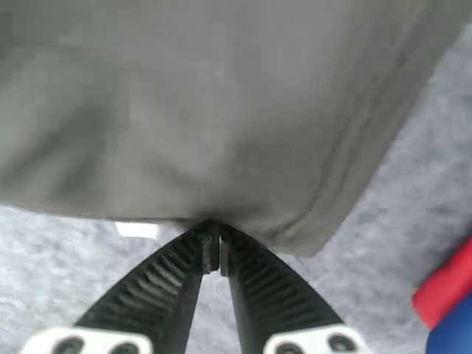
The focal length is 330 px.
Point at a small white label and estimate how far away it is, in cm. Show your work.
Pixel: (136, 230)
Edge pixels: (116, 229), (159, 231)
Size in the image = √((159 − 116)² + (231 − 229)²) = 43 px
Actual size ≈ 2.1 cm
Distance = focal length × actual size ÷ size in the image = 330 × 2.1 ÷ 43 = 16.1 cm
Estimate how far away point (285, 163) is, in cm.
13.2
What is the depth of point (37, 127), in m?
0.123
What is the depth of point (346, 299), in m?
0.168
